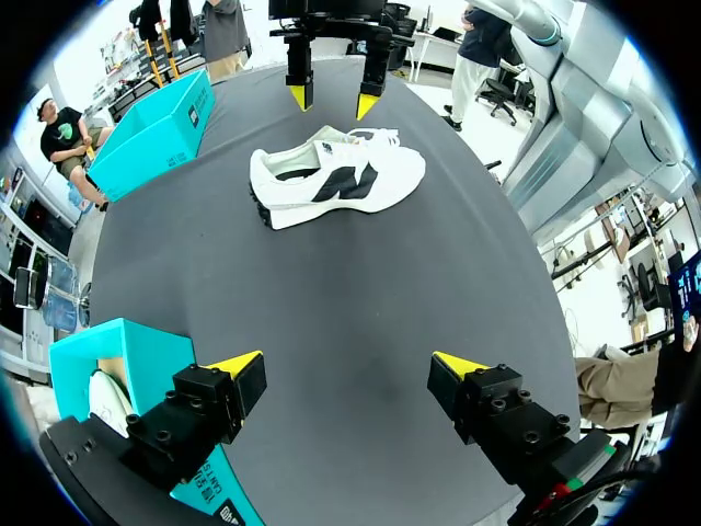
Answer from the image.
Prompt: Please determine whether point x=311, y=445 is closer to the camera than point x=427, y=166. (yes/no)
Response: Yes

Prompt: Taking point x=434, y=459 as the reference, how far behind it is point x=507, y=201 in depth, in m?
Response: Roughly 0.185 m

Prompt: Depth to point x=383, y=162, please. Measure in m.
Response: Roughly 0.324 m

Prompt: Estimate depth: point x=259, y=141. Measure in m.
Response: Roughly 0.429 m

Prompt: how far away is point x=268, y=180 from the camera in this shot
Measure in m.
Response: Roughly 0.273 m

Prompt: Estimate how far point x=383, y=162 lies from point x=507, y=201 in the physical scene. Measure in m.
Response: Roughly 0.315 m

